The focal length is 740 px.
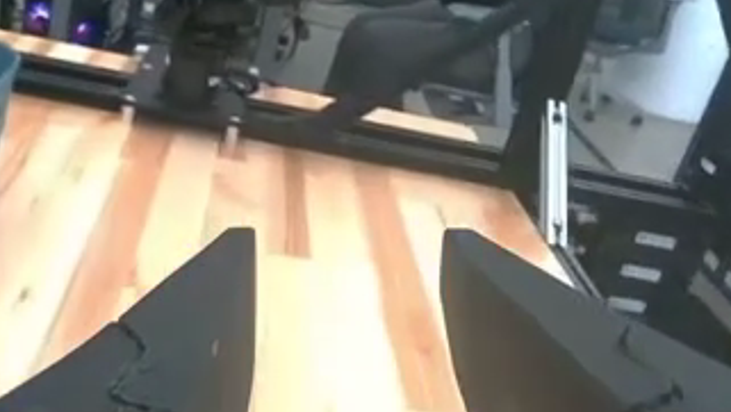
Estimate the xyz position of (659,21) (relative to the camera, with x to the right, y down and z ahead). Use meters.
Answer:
(1.433, -0.912, 3.706)

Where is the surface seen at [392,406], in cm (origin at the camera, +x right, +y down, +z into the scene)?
(1.5, 11.9, 45.9)

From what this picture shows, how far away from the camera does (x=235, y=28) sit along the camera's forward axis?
71.2 centimetres

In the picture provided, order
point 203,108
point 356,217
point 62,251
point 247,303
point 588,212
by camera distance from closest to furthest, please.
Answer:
point 247,303
point 62,251
point 356,217
point 203,108
point 588,212

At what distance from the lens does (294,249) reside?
58.8 centimetres

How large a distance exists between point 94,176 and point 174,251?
126 millimetres

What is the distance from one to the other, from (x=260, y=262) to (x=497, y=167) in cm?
35.6

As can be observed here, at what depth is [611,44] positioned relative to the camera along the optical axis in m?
3.90

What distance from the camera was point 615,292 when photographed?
34.78 inches

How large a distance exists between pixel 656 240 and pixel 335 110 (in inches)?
15.26

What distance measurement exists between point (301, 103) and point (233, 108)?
12.6cm

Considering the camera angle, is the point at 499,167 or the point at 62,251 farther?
the point at 499,167

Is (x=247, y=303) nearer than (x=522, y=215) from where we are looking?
Yes

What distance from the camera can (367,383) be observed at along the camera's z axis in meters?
0.47

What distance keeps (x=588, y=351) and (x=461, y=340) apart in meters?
0.03

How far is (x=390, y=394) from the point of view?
0.47 metres

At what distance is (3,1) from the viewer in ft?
7.94

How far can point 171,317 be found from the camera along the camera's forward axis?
0.244ft

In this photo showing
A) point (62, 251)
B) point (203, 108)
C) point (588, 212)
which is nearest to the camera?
point (62, 251)

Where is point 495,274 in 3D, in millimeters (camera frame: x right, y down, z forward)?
(15, 8, 91)

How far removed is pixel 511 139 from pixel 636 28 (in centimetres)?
332.1

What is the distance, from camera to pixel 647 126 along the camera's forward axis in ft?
12.27

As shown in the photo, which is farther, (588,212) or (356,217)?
(588,212)
